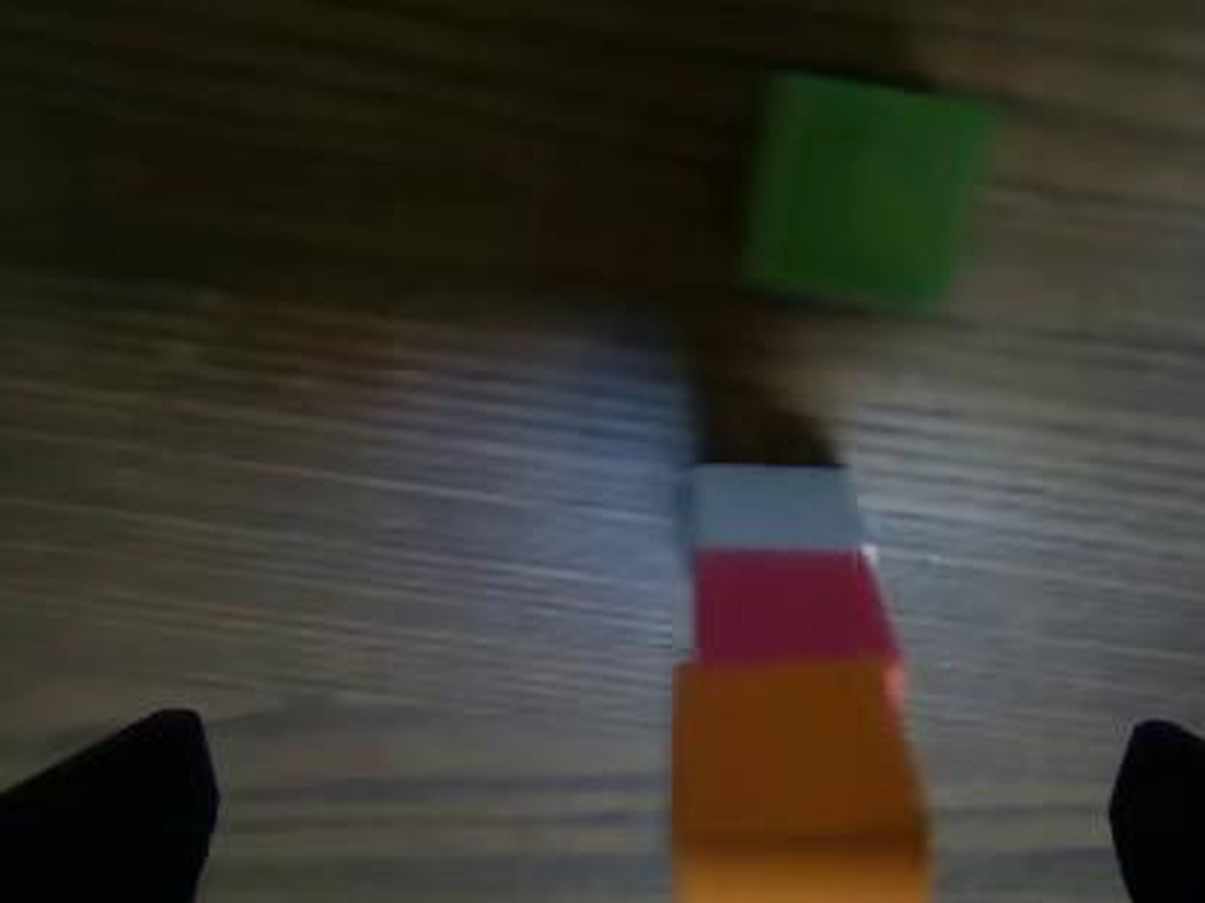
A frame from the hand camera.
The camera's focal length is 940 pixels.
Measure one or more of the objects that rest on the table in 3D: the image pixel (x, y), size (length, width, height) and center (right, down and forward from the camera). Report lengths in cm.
- gray block: [731, 505]; [2.6, 0.3, 2.5]; [2.7, 0.8, 14.8] cm

